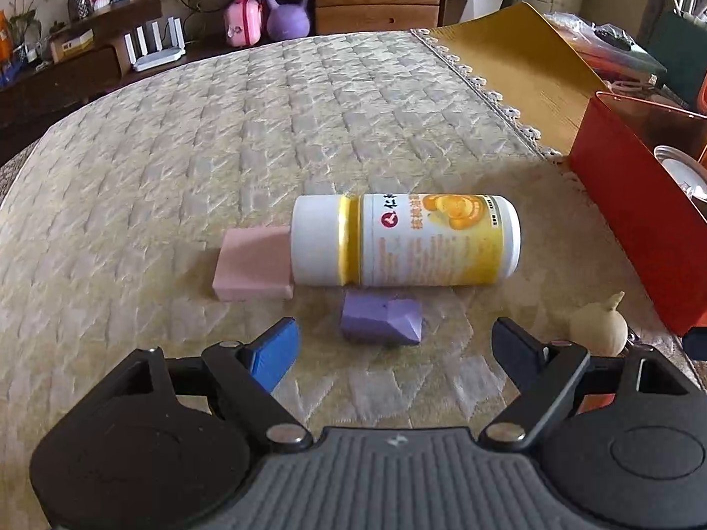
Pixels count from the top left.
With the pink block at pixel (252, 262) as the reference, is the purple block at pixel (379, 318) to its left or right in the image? Right
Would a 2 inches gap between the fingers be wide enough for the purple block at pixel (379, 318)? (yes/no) Yes
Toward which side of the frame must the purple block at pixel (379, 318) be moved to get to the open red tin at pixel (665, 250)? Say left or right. Right
